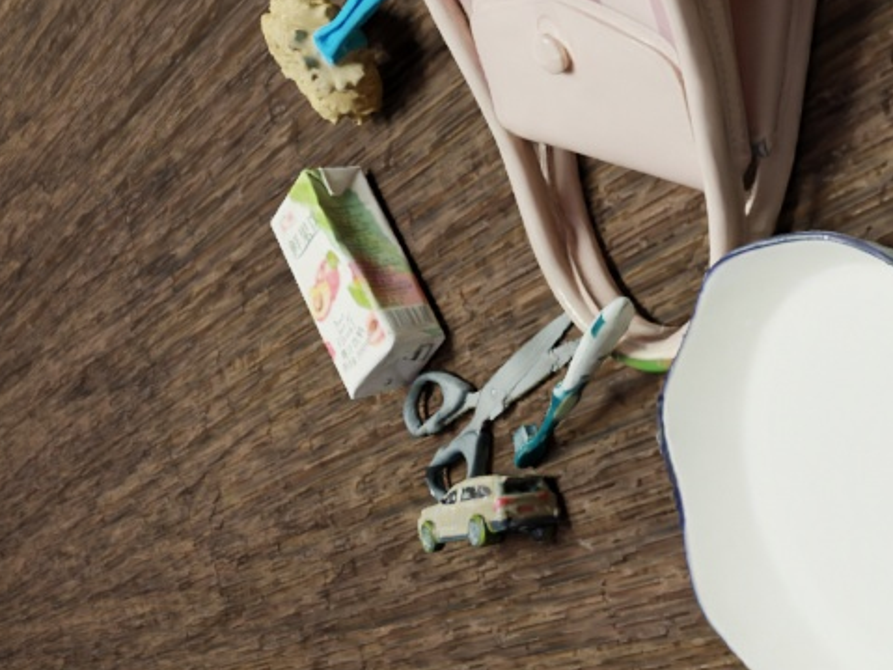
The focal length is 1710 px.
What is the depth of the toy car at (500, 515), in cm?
86.5
